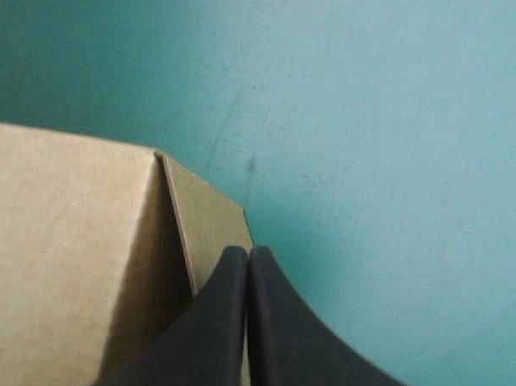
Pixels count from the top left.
Relative to the gripper, how far over to the left or right is the box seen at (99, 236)? (in cm) Positive means left.

+3.8

As seen by the hand camera, should the hand move up or down to line up on the box?

up

